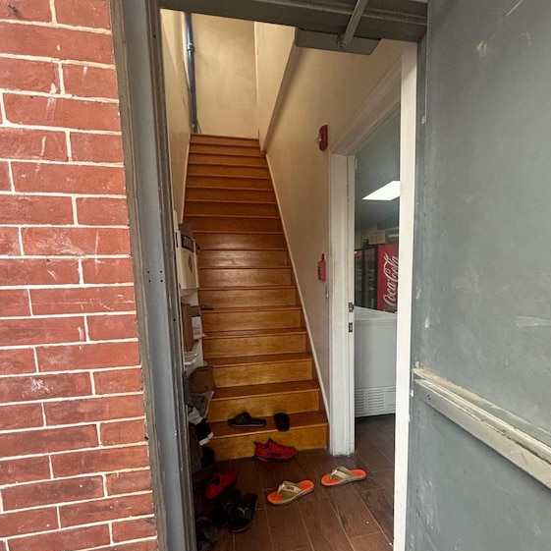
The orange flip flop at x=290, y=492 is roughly 10 centimeters across.
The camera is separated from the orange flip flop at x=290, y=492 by 197 centimeters.
